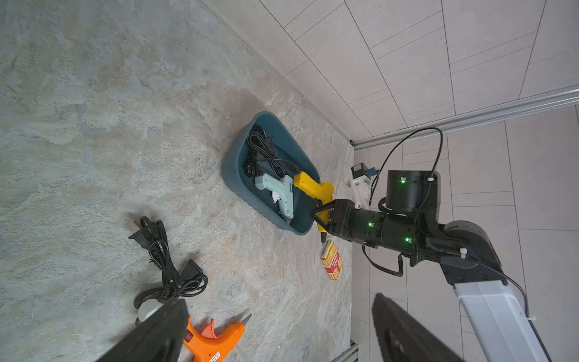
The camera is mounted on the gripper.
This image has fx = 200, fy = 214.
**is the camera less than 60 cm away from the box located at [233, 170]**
yes

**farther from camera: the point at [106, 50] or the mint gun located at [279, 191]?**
mint gun located at [279, 191]

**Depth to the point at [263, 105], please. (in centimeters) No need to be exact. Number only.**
46

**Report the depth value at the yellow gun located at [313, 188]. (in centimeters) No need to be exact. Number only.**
45

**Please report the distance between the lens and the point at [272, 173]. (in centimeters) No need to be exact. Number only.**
46

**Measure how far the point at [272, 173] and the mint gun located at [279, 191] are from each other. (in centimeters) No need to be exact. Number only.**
4

